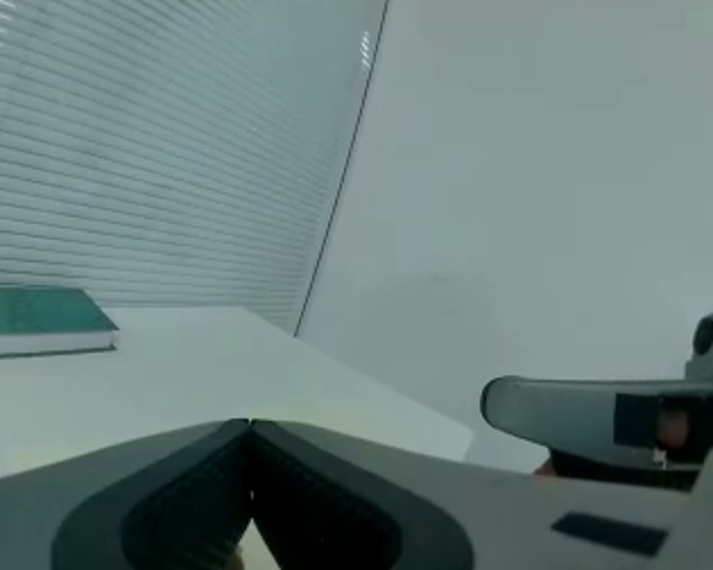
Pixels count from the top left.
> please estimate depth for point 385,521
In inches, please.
About 2.2 in
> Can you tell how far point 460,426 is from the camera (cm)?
About 61.4 cm
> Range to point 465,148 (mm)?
About 994 mm
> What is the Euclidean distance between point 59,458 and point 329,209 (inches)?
About 38.7 in
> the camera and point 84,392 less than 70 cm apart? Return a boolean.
True
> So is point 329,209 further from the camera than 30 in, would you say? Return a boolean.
True
